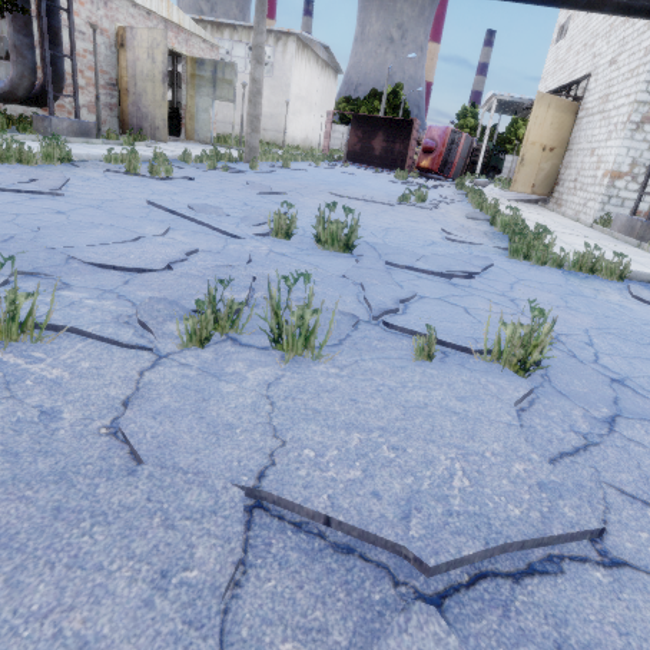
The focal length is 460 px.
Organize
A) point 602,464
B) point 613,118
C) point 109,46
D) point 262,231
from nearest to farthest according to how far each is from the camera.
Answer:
point 602,464, point 262,231, point 613,118, point 109,46

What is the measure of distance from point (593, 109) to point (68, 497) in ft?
69.9

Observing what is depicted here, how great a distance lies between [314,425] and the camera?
1.87 meters

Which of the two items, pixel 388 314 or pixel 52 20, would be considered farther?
pixel 52 20

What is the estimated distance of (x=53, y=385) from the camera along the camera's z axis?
1.98m

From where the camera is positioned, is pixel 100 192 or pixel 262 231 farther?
pixel 100 192

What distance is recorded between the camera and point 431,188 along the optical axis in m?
19.5

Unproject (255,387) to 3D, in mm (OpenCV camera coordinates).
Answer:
(-320, 297, 2168)

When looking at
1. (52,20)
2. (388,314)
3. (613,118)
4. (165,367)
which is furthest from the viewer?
(613,118)

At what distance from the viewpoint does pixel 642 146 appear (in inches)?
543

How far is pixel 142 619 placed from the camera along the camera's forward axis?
3.49ft

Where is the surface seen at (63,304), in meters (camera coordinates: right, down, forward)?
(-1.51, -0.11, 2.76)

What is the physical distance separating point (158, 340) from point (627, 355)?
10.8 feet

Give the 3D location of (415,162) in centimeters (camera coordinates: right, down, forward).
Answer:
(621, -1088, 3098)

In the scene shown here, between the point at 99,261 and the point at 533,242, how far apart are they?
5.46 metres

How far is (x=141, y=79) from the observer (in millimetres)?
18607

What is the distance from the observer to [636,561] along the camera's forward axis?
144cm

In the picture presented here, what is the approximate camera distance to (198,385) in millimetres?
2134

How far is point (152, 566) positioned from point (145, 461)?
44cm

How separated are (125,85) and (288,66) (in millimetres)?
19306

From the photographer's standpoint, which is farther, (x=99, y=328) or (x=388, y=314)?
(x=388, y=314)

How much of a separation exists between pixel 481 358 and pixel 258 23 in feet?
52.6

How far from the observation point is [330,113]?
31.1 m
